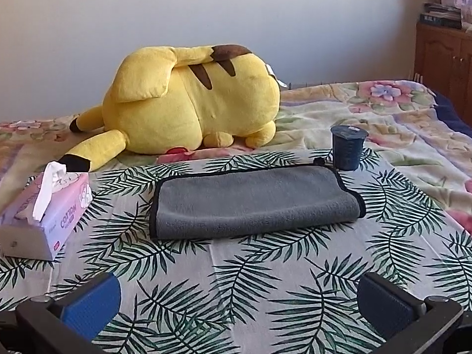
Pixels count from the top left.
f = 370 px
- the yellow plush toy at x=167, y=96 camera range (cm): 70.4
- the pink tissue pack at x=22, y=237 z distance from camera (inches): 15.9
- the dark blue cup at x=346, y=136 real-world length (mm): 80
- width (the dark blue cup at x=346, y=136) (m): 0.054
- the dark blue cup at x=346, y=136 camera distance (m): 0.607
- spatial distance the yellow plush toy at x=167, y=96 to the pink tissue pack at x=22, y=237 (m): 0.409
